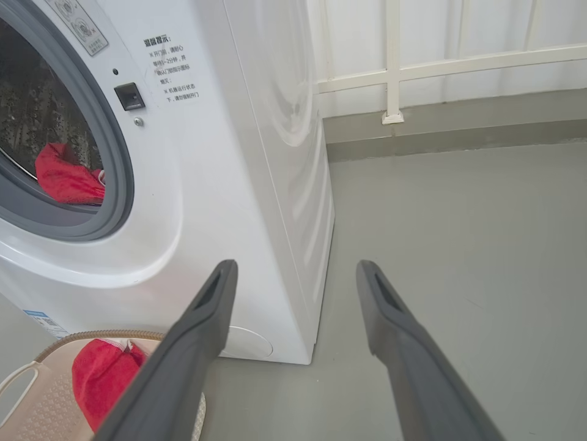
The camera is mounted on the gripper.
The distance from the camera to the spot at pixel (59, 304) comes out to 51.2cm.
Of the spot at pixel (295, 339) and the spot at pixel (224, 143), the one nearer the lens is the spot at pixel (224, 143).
The distance of the spot at pixel (548, 267) from the spot at pixel (14, 363) is about 111.9cm.
The spot at pixel (330, 383) sits 46.9cm from the camera.
